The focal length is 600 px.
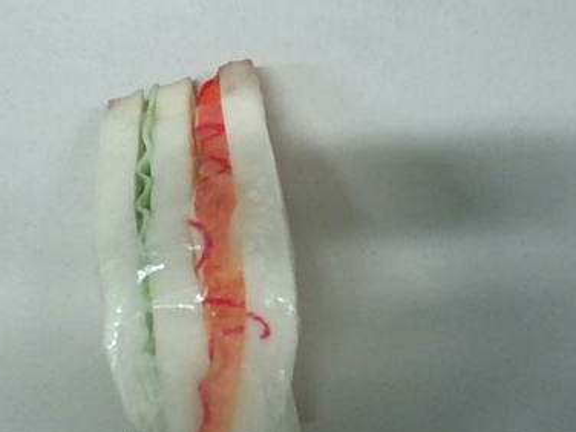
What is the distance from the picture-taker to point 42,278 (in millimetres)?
215

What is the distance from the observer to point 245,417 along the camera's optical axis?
0.421 ft

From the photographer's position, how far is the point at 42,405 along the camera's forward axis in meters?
0.229

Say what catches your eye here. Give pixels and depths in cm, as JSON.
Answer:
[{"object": "tray", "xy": [520, 49], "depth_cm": 18.8}, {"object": "sandwich", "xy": [199, 325], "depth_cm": 13.7}]

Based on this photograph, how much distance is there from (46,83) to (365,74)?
105 millimetres

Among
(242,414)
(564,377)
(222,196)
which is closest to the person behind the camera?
(242,414)

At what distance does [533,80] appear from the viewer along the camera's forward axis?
0.624 feet

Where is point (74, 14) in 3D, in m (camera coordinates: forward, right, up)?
(0.190, -0.069, 0.065)

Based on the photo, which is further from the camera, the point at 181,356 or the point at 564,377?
the point at 564,377

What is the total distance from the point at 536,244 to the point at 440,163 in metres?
0.043

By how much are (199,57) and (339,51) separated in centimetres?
4.4

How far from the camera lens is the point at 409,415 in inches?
8.76

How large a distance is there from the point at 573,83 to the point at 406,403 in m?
0.123

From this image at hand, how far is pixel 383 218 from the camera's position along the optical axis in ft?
0.668

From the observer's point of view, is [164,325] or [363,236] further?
[363,236]

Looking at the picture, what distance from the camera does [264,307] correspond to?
0.141m

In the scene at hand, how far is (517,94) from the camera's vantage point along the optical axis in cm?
19.1

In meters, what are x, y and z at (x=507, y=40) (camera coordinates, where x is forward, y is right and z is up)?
(0.188, 0.067, 0.053)
